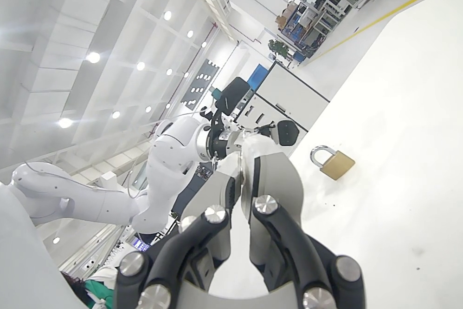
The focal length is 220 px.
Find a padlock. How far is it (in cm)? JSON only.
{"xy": [339, 163], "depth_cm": 35.4}
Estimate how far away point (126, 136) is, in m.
6.257
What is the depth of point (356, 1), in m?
5.328
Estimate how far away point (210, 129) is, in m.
0.418
